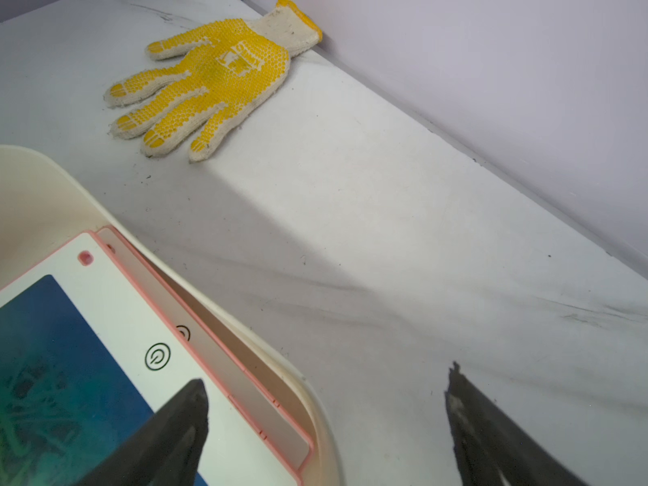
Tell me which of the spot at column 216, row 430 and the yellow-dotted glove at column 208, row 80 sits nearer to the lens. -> the spot at column 216, row 430
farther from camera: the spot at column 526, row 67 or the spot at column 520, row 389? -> the spot at column 526, row 67
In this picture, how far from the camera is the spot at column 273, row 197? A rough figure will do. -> 23 cm
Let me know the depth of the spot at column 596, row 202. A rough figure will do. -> 23 cm
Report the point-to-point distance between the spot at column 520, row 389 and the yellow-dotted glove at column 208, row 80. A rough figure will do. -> 36 cm
